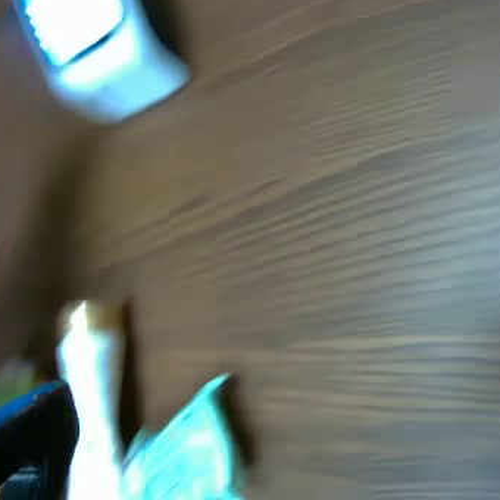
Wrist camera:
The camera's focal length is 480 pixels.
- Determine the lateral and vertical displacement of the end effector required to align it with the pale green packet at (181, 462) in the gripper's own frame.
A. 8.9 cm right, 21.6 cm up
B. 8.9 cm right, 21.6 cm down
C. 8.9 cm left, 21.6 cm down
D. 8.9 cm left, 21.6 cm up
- C
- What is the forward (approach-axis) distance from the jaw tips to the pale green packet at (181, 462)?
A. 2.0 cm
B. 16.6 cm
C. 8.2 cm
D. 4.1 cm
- B
